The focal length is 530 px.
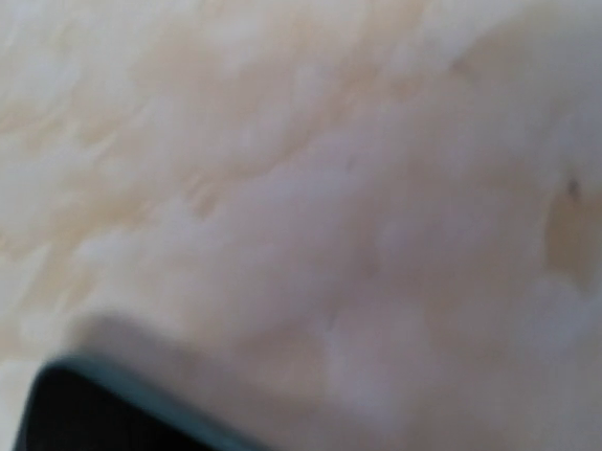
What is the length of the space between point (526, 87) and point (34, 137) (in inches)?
4.63

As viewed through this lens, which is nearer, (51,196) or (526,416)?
(526,416)

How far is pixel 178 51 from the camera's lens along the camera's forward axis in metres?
0.119

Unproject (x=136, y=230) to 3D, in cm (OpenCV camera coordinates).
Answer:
(-3.7, 0.1, 11.9)

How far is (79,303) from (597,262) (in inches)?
4.47

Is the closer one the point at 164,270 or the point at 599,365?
the point at 599,365

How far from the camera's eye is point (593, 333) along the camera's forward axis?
0.092 meters

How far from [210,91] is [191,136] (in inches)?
0.43

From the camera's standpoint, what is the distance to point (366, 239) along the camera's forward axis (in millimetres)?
105

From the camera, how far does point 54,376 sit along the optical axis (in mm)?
116

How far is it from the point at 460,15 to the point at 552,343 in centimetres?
6.8

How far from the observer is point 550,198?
0.096m

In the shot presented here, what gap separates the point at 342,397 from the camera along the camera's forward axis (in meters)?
0.104

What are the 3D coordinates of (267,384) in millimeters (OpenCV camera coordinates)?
(-7, 33, 108)

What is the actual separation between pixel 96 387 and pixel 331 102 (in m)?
0.081

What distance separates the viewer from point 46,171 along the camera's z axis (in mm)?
127

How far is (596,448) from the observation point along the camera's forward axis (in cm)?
9.0

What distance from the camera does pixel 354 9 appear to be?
109 millimetres

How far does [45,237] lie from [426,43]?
10.0 centimetres

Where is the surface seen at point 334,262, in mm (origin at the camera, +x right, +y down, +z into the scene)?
(7, 7, 106)
